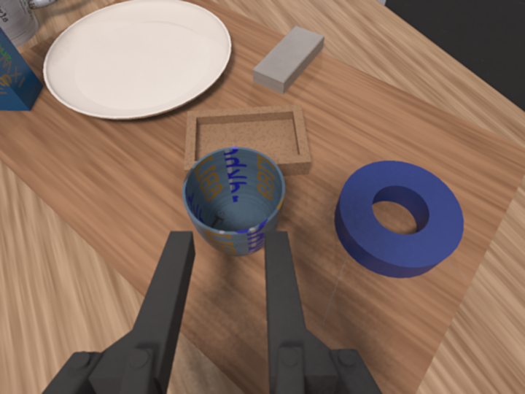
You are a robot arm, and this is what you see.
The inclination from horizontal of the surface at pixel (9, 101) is 90 deg.
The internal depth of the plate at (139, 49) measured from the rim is 1.0 centimeters.
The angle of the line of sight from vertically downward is 30 deg.
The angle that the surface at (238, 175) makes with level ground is 83 deg.
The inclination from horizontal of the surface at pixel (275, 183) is 88 deg.
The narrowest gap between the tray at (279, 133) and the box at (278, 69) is 2.6 centimeters.
